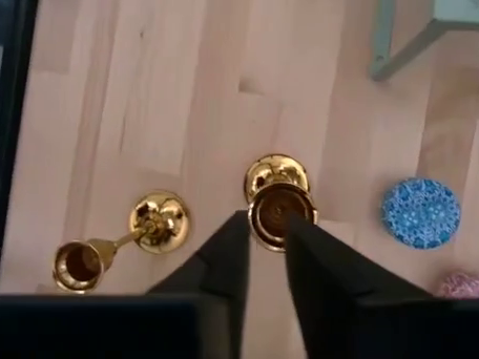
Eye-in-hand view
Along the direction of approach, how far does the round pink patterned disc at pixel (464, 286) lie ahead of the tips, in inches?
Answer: 6.2 in
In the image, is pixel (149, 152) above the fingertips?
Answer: yes
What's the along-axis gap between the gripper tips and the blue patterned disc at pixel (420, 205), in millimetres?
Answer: 172 mm
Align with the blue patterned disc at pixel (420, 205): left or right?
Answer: right
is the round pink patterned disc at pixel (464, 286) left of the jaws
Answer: no
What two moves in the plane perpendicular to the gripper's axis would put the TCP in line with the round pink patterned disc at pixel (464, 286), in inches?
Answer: 7.8 in right / 6.1 in down
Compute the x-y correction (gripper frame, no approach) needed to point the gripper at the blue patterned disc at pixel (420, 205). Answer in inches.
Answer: 5.9 in right / 3.1 in down
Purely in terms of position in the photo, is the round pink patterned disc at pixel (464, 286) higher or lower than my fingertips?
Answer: lower
